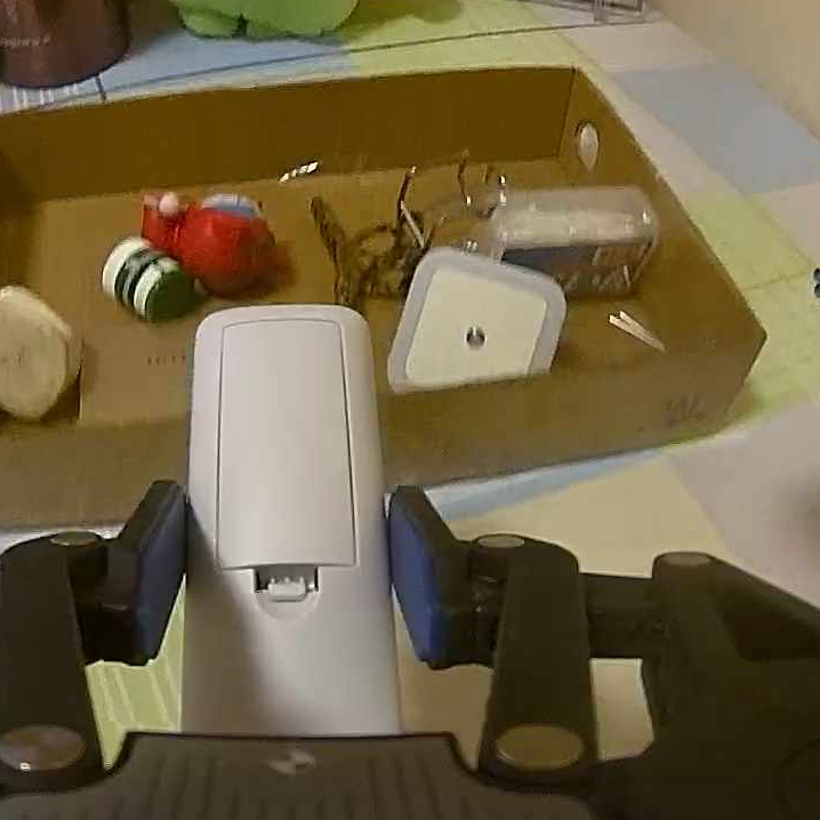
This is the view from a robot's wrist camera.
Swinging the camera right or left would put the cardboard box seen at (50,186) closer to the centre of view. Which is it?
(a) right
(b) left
(b)

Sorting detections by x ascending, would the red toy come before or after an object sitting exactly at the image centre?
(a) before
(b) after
(a)

